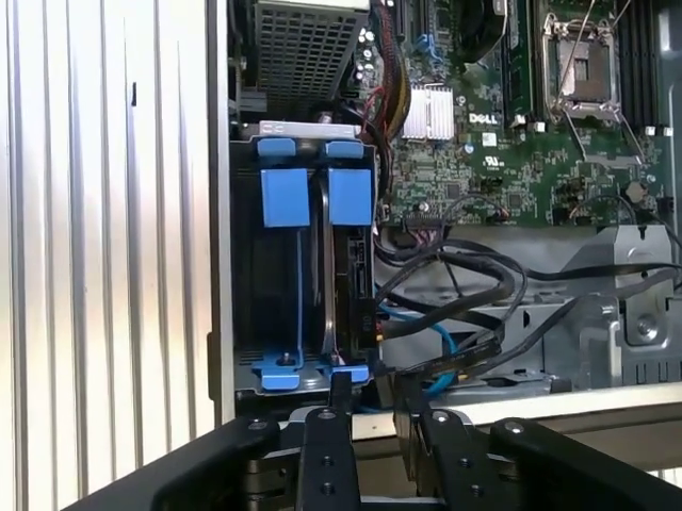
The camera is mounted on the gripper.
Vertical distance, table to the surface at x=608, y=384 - 17 centimetres
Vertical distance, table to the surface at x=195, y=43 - 0 centimetres
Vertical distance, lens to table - 35 centimetres
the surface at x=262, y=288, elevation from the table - 2 centimetres
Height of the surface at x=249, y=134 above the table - 16 centimetres
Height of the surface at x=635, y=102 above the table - 5 centimetres
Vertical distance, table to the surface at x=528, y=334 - 11 centimetres
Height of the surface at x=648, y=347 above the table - 12 centimetres
